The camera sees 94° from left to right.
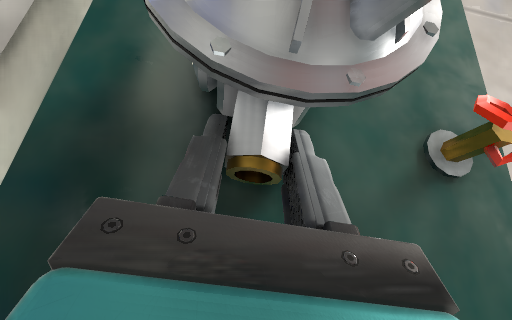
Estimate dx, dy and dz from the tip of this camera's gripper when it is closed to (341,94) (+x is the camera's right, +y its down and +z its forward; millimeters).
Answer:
(30, -11, -69)

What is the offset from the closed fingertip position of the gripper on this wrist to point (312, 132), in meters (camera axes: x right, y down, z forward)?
(0.042, -0.009, 0.027)

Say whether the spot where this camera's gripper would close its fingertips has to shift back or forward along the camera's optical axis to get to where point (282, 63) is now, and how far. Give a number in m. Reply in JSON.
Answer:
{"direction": "back", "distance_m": 0.072}

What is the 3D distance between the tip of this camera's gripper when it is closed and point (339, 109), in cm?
8.2

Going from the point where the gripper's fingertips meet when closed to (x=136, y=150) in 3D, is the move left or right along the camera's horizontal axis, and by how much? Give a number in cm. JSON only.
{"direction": "left", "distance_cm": 7.7}

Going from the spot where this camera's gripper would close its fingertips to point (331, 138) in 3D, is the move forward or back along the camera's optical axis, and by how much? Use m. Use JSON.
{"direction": "forward", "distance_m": 0.028}

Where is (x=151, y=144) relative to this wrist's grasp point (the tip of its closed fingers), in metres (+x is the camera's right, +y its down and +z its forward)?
(-0.069, 0.002, 0.004)

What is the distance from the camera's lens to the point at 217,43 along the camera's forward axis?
79mm

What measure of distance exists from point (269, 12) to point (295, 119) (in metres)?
0.090

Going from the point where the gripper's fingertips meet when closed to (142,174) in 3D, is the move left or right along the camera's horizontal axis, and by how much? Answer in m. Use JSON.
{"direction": "left", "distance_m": 0.071}

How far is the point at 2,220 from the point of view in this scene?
13.0 centimetres

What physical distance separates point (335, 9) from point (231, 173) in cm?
8.8

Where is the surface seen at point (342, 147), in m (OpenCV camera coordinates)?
(0.065, -0.009, 0.180)

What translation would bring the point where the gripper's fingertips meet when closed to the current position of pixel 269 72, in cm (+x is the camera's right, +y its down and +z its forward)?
(0.4, -1.7, -7.3)

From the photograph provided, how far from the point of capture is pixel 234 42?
81 mm

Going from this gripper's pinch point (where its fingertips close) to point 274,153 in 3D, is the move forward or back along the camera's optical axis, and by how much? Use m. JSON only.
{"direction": "back", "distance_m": 0.029}

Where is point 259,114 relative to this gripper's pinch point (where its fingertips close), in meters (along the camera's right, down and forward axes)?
(0.002, -0.012, -0.026)

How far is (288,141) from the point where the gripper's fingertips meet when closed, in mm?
27

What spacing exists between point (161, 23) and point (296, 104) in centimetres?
5.6

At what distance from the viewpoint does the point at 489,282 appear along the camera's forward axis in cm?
16.3
